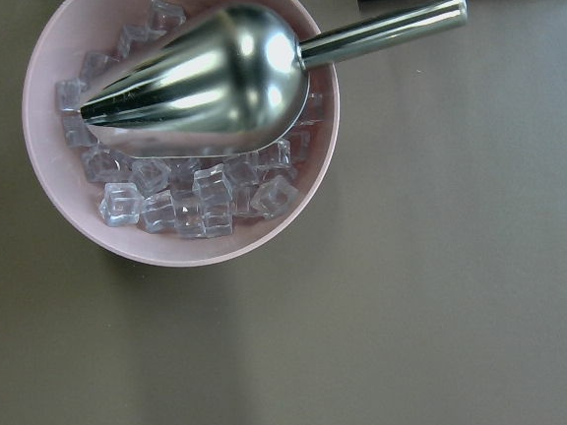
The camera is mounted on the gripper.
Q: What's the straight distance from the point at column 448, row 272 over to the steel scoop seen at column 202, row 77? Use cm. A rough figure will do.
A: 25 centimeters
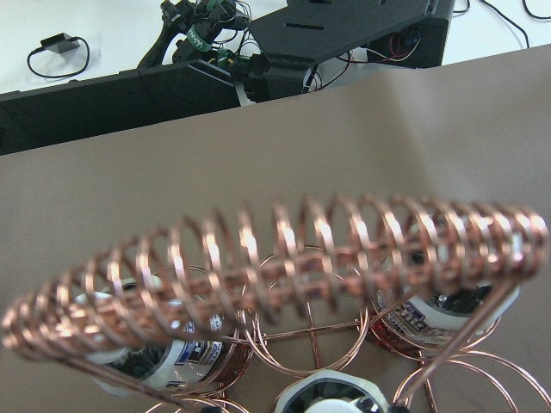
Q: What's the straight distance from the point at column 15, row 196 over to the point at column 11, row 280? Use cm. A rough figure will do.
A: 11 centimeters
